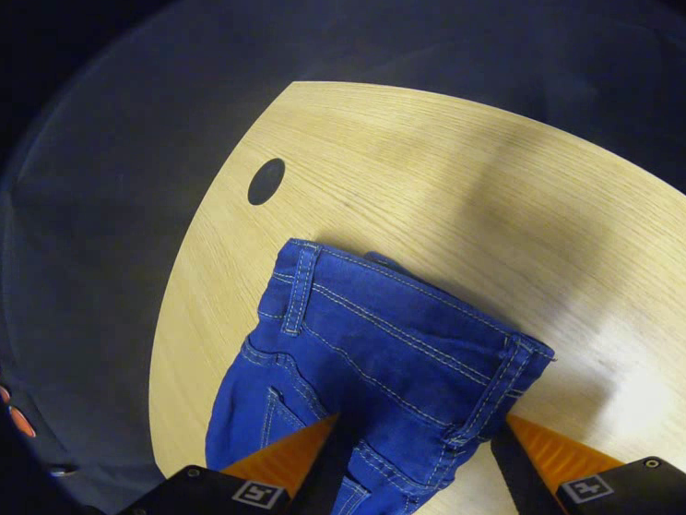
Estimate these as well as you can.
depth at the spot at pixel x=232, y=409 (cm):
20
further back: the spot at pixel x=384, y=449 or the spot at pixel x=569, y=367:
spot at pixel x=384, y=449
the spot at pixel x=289, y=215 camera depth (cm):
24
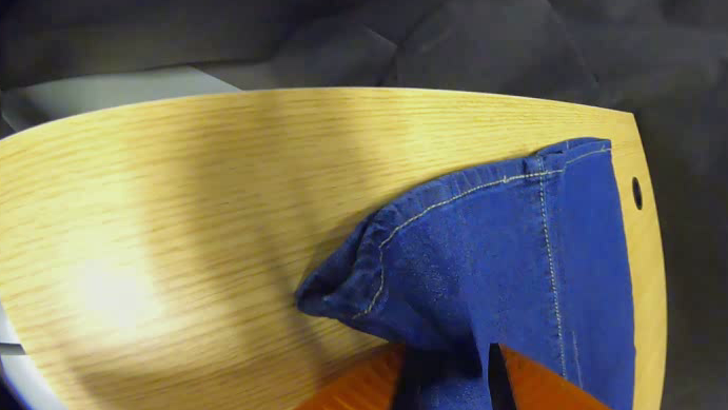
depth at the spot at pixel x=293, y=271 (cm):
13
further back: the spot at pixel x=437, y=153 or the spot at pixel x=402, y=38:
spot at pixel x=402, y=38
the spot at pixel x=509, y=43 camera depth (cm):
56
